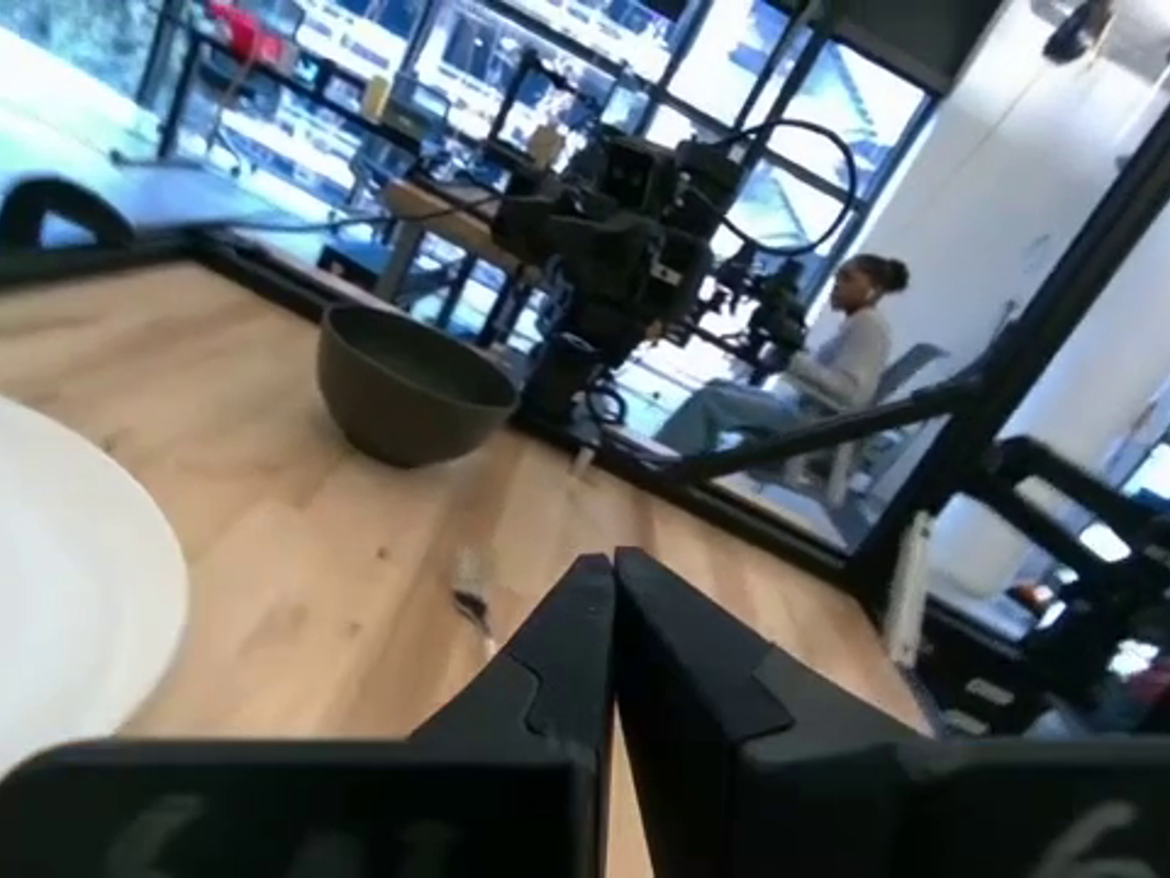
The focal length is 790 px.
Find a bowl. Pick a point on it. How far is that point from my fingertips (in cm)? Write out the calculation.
Where the fingertips would meet: at (607, 586), depth: about 11.0 cm
Bowl: at (420, 398), depth: about 49.1 cm
Forward = object depth - fingertip depth = 49.1 - 11.0 = 38.1 cm
Right of the fingertips: about -8.0 cm
Down from the fingertips: about -5.0 cm
Straight-line distance = sqrt(forward^2 + right^2 + down^2) = sqrt(38.1^2 + (-8.0)^2 + (-5.0)^2) = 39.3 cm
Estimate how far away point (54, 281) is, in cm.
54.0
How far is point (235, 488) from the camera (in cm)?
42.7
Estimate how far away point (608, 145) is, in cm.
60.7
